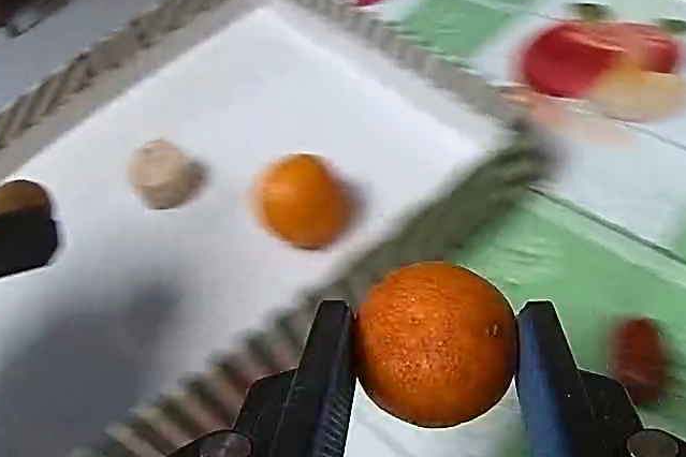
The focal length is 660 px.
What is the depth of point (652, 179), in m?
0.237
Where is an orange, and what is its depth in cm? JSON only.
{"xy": [438, 334], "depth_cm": 10.8}
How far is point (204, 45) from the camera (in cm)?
36.7
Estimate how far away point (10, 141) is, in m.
0.312
